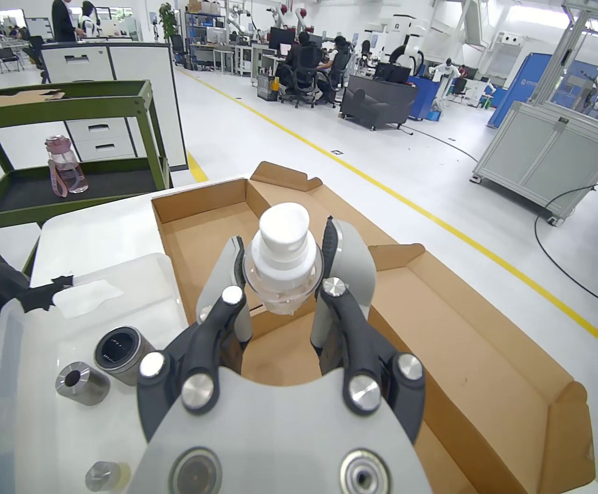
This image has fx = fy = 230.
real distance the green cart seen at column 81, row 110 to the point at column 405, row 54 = 13.2 ft.
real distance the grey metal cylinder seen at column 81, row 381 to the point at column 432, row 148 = 13.4 ft.
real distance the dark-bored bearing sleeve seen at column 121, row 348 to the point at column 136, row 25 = 25.0 ft.
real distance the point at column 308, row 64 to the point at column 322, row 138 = 6.0 ft.
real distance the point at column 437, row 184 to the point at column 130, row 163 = 8.6 ft.
